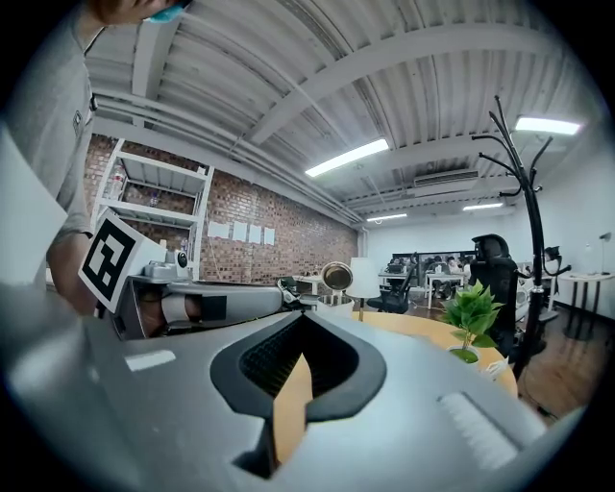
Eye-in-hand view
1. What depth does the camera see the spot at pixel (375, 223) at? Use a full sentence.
From where the picture was taken, the spot at pixel (375, 223) is about 4.94 meters away.
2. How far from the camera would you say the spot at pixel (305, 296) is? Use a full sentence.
The depth at the spot at pixel (305, 296) is 2.32 meters.
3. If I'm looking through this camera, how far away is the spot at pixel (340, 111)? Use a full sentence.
In camera coordinates, the spot at pixel (340, 111) has a depth of 1.52 meters.
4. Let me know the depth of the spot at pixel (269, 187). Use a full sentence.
The estimated depth of the spot at pixel (269, 187) from the camera is 2.60 meters.
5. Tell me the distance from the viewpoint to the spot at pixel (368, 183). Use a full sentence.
The camera sees the spot at pixel (368, 183) at a depth of 3.27 meters.
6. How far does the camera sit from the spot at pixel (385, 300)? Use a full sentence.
The range from the camera to the spot at pixel (385, 300) is 1.73 meters.
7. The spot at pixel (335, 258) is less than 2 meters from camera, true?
no
